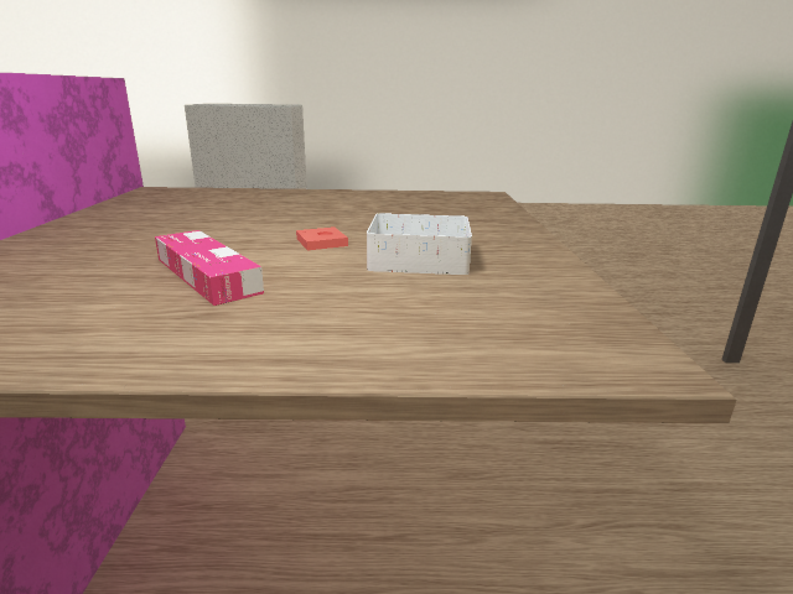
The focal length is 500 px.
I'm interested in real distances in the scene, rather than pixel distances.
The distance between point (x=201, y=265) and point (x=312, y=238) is 25.4cm.
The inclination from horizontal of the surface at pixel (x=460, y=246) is 90 degrees.
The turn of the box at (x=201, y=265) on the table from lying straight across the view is 50 degrees.
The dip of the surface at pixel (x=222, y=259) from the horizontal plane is 0 degrees.
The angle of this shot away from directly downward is 68 degrees.
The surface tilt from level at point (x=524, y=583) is 0 degrees.
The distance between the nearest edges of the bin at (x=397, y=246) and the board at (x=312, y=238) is 5.1cm.
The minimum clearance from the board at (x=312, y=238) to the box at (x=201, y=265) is 15.0cm.
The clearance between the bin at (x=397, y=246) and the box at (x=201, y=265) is 17.2cm.
